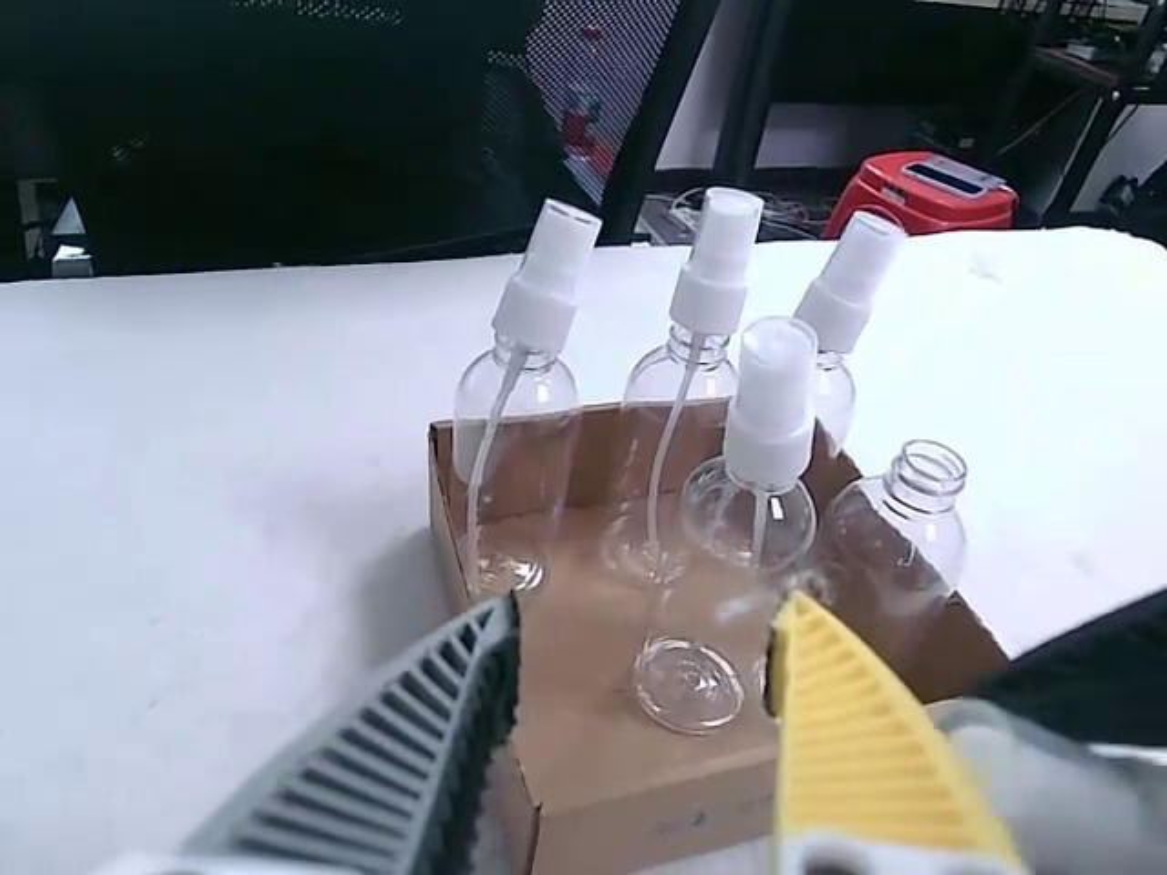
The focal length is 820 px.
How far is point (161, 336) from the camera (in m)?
0.441
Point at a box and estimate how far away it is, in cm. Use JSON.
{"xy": [606, 792], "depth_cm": 21.0}
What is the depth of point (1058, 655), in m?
0.101
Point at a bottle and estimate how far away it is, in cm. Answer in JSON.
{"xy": [513, 465], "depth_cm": 28.1}
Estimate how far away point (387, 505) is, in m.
0.361
